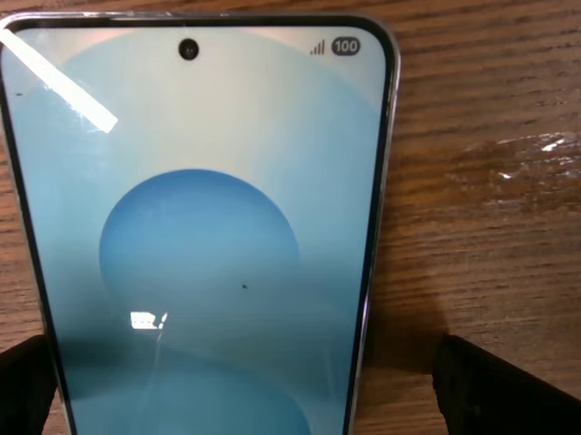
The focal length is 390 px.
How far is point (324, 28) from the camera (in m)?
0.07
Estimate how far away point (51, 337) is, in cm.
9.0
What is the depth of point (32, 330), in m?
0.10
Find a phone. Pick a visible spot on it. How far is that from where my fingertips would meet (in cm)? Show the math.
Where the fingertips would meet: pixel (246, 357), depth ≈ 9.5 cm
Phone: pixel (196, 125), depth ≈ 7.2 cm
Ahead = object depth − fingertip depth = 7.2 − 9.5 = -2.3 cm
Right of the fingertips ≈ -0.9 cm
Down from the fingertips ≈ -5.1 cm
Total distance = √(ahead² + right² + down²) = √((-2.3)² + (-0.9)² + (-5.1)²) = 5.7 cm
